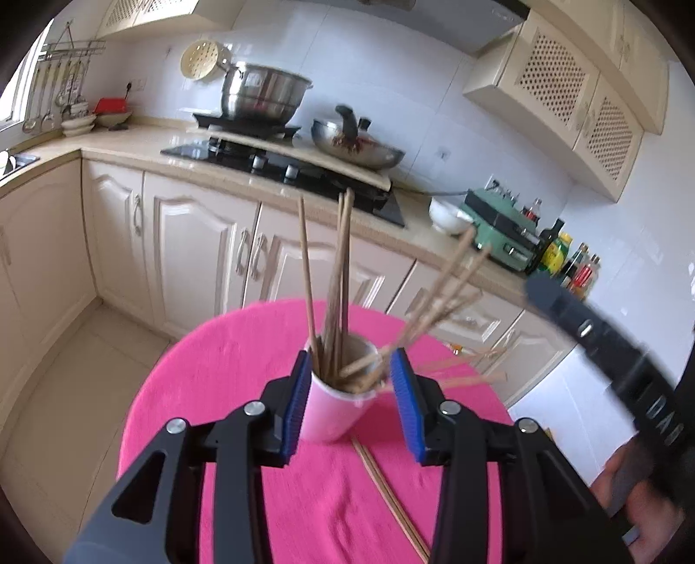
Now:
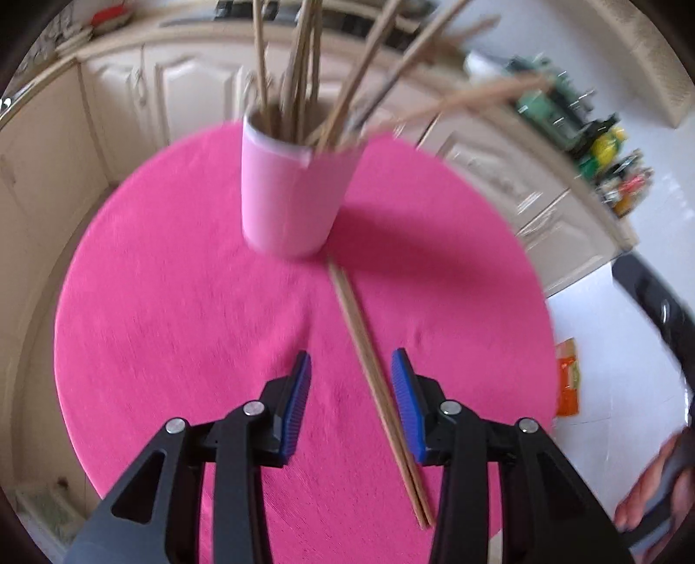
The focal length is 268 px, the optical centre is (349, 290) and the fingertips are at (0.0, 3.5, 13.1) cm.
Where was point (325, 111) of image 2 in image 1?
[354, 356]
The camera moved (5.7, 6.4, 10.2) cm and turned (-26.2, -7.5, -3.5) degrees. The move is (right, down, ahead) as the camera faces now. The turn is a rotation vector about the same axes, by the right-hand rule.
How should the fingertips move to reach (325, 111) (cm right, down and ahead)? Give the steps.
Match in image 1: (354, 356)
Lens distortion: too large to triangulate
Depth ~ 16.5 cm
Right of the camera ~ -1.8 cm
Down from the camera ~ -13.2 cm
Offset = (right, down, depth) - fingertips = (-1.8, -13.2, 16.5) - (0.0, 3.5, 13.1) = (-1.8, -16.7, 3.4) cm
Between the fingers? no
